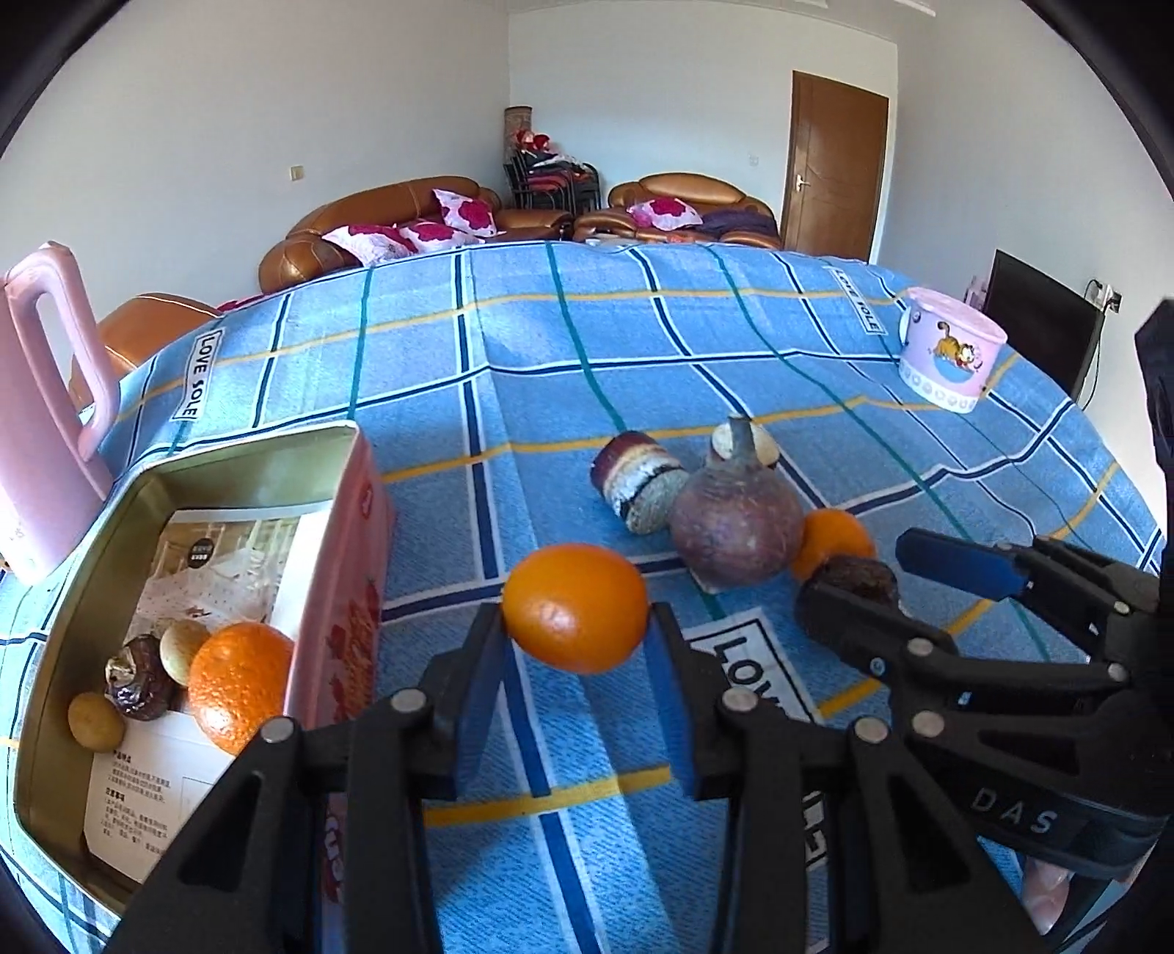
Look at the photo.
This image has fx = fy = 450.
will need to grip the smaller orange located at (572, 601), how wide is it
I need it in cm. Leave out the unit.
3.7
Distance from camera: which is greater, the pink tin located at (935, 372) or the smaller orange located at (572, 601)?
pink tin
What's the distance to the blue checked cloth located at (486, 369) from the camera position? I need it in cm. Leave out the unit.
26.5
